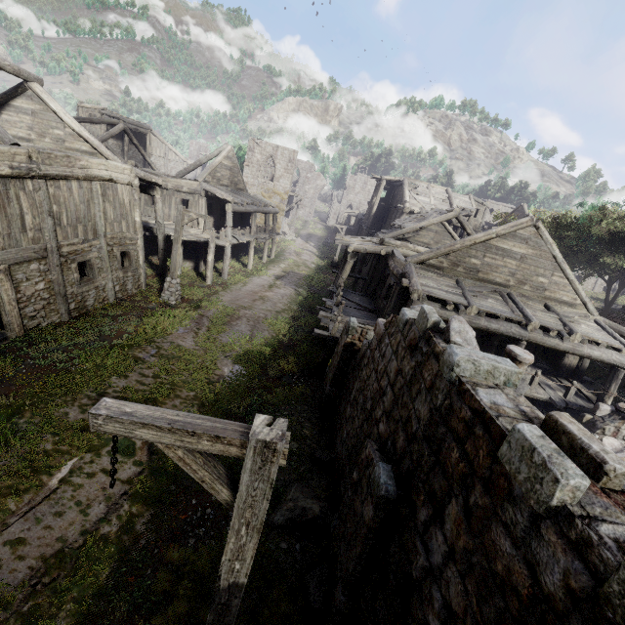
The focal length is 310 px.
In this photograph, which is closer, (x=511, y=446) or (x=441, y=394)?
(x=511, y=446)

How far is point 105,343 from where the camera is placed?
1128 centimetres

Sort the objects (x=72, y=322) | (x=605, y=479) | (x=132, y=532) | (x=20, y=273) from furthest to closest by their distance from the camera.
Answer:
(x=72, y=322), (x=20, y=273), (x=132, y=532), (x=605, y=479)

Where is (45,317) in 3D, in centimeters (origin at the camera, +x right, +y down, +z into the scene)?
(-956, 19, 1118)

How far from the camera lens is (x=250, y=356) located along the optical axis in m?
12.5

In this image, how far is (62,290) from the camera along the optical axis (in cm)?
1149

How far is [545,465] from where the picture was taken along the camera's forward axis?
208 centimetres

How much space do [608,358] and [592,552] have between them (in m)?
14.1

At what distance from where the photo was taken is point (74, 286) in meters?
12.1

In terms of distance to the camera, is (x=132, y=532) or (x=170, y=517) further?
(x=170, y=517)

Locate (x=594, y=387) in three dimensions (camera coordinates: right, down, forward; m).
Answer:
(12.99, 3.44, 14.41)

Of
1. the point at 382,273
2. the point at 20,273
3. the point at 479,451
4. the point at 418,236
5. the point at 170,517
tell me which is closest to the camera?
the point at 479,451

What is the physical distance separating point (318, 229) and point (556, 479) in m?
58.0

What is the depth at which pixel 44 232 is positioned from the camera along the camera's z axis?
1052 cm

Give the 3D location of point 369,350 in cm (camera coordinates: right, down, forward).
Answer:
(141, 93, 769)

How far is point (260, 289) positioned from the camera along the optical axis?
69.5ft

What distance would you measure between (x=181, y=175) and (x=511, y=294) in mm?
22993

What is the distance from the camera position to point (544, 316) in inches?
495

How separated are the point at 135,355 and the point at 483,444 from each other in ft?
36.0

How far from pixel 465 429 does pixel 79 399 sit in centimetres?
941

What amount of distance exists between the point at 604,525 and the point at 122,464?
8.12 metres

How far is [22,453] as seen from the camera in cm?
662

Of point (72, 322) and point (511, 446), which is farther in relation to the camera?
point (72, 322)
